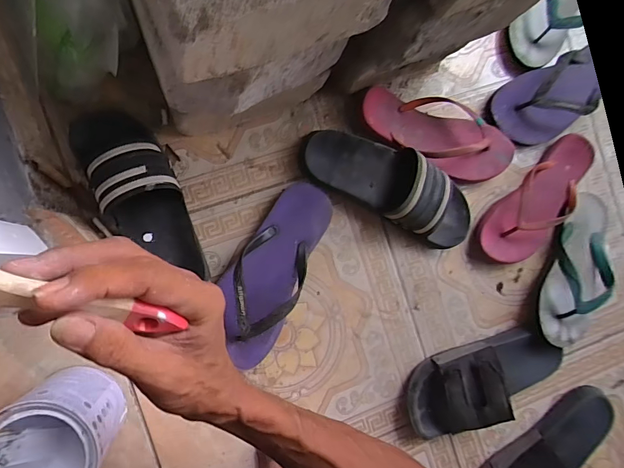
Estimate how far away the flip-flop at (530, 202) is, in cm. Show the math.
Edge pixels: (593, 146), (486, 256)
Actual size ≈ 24.1 cm
Size in pixels = sqrt((593 - 486)^2 + (256 - 146)^2) = 153 px
Focal length ≈ 400 px
Depth = focal length * actual size / size in pixels = 400 * 24.1 / 153 = 63.0 cm
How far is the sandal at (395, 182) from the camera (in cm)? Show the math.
Edge pixels: (304, 136), (469, 228)
Actual size ≈ 26.4 cm
Size in pixels = sqrt((469 - 304)^2 + (228 - 136)^2) = 189 px
Depth = focal length * actual size / size in pixels = 400 * 26.4 / 189 = 55.9 cm
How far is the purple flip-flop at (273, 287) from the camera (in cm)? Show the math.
Edge pixels: (318, 187), (229, 353)
Actual size ≈ 25.3 cm
Size in pixels = sqrt((318 - 229)^2 + (353 - 187)^2) = 188 px
Depth = focal length * actual size / size in pixels = 400 * 25.3 / 188 = 53.8 cm
